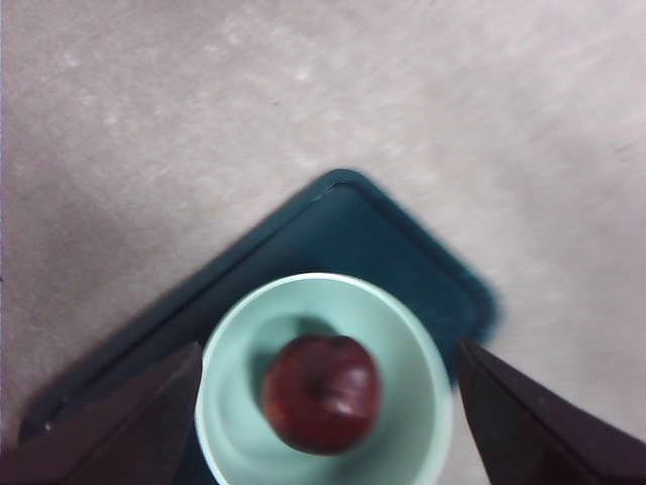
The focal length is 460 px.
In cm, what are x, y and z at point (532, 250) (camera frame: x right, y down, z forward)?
(15.8, 0.5, 36.1)

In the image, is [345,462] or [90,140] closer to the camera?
[345,462]

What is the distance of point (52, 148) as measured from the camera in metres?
0.311

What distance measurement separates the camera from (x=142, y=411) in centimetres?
9.1

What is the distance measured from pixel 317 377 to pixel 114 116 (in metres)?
0.240

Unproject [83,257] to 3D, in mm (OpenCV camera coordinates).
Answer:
(-152, 9, 284)

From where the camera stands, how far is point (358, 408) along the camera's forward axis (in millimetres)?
229

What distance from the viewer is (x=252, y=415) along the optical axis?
0.259 meters

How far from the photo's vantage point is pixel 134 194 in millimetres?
309

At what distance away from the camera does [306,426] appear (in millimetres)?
228

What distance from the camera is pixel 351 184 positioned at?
0.344 meters

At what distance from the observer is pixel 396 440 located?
25.2cm

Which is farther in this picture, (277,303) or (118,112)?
(118,112)

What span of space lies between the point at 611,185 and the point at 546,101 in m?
0.100

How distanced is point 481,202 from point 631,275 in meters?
0.134

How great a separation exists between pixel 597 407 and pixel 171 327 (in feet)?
0.937

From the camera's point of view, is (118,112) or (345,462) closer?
(345,462)

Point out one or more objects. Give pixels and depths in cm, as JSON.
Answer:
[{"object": "mint-green bowl", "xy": [413, 350], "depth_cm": 25.3}, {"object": "dark maroon plum", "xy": [323, 392], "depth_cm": 22.7}]
